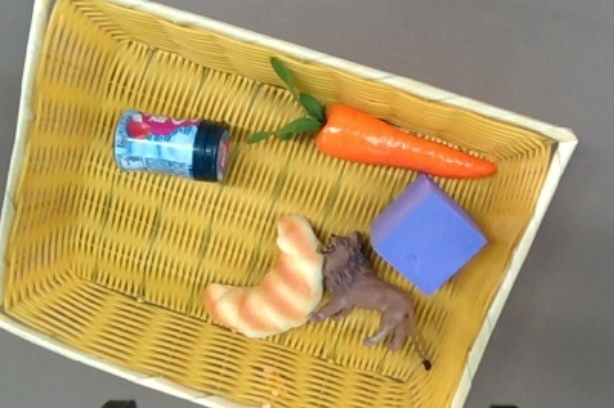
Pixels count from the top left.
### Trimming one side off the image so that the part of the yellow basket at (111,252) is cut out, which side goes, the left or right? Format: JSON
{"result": "left"}

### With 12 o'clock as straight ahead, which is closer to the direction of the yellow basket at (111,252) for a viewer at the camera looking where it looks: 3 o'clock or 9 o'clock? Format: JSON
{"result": "9 o'clock"}

